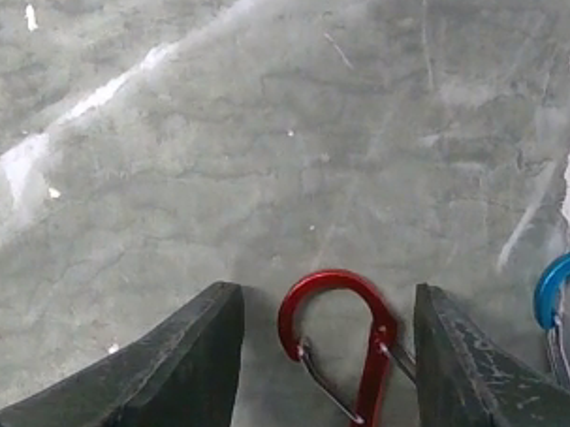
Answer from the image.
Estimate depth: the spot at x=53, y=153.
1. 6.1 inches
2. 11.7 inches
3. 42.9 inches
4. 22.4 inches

1

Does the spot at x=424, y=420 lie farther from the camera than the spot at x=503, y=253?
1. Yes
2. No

2

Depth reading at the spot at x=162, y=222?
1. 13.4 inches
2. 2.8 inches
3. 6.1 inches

3

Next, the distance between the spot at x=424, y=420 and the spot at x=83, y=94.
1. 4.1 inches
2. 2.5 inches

1

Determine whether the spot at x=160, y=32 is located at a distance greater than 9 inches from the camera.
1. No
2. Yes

1

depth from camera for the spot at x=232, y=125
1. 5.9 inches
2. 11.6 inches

1

